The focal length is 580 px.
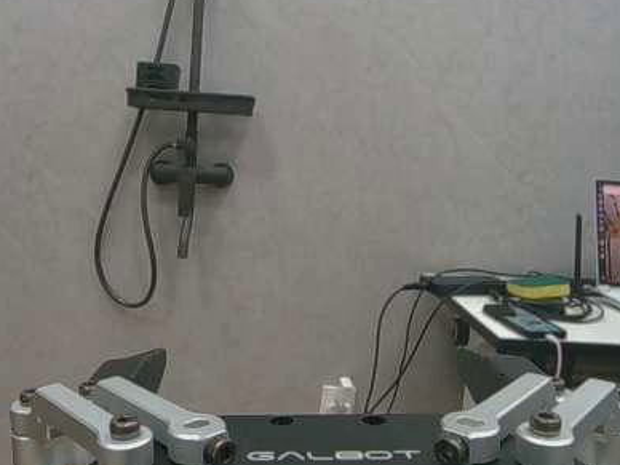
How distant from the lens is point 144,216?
1349 millimetres

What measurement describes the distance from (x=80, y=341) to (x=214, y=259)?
0.391 m

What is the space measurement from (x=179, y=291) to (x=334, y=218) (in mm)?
422

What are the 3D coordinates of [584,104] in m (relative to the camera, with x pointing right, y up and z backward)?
(0.678, 0.319, -1.468)

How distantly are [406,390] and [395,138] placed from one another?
640 millimetres

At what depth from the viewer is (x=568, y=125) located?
1471 mm

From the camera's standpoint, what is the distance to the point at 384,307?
1455 millimetres

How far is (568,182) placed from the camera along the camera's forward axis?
4.897 feet

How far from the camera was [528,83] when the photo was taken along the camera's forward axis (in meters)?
1.444

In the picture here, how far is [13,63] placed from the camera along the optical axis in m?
1.291

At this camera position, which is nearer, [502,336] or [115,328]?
[502,336]

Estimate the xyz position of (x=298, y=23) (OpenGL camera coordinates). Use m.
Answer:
(-0.028, 0.499, -1.357)

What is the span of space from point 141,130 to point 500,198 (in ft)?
2.949

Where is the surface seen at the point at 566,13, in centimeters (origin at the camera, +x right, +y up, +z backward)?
(62.6, 53.6, -142.9)

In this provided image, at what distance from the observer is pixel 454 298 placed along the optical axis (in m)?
1.210

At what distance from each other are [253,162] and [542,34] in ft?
2.534

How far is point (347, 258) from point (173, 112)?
55.2cm

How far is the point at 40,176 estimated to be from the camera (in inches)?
52.65

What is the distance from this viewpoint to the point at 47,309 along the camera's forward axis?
1.388 meters
